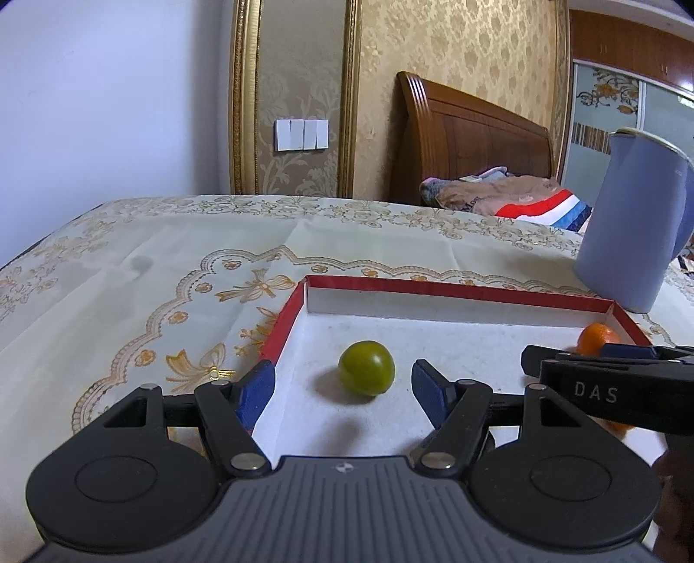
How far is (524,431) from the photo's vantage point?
0.212ft

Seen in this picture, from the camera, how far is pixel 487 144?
1388 mm

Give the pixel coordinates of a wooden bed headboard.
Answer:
(469,143)

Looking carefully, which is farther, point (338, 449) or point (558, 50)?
point (558, 50)

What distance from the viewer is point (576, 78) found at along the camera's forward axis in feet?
7.454

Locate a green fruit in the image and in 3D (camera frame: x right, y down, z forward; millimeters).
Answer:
(367,367), at (14, 47, 187)

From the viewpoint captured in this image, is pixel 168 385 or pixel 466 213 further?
pixel 466 213

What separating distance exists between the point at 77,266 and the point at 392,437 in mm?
415

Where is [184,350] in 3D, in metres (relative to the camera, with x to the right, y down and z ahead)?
(-0.122, 0.048, 0.225)

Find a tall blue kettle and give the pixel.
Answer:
(628, 225)

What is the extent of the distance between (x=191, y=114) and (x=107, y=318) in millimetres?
711

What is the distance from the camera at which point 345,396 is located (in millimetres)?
200

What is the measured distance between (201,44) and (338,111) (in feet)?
1.539

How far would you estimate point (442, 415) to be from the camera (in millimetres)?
100

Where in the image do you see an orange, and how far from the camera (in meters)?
(598,338), 0.206 meters

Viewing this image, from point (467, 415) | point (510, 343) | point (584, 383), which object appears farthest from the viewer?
point (510, 343)

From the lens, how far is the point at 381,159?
1.142 m

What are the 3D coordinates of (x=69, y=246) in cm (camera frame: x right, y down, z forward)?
(-43.4, -6.5, 37.4)

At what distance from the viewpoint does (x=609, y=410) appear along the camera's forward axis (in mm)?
108

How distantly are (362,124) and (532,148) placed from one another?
4.850 feet

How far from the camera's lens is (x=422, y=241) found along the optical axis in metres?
0.431
